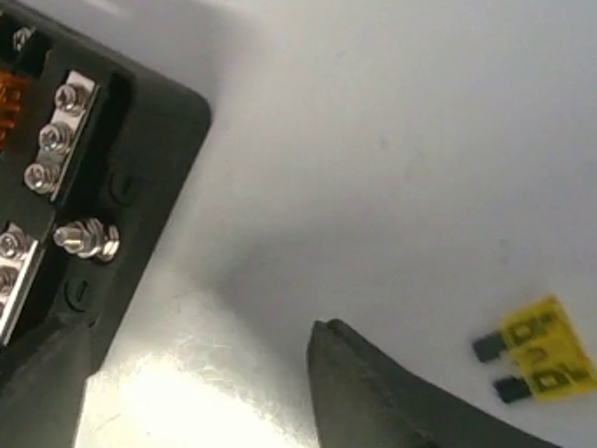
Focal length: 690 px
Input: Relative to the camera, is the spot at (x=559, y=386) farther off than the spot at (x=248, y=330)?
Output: nope
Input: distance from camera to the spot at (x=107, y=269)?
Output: ~164 mm
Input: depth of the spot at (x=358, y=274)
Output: ~154 mm
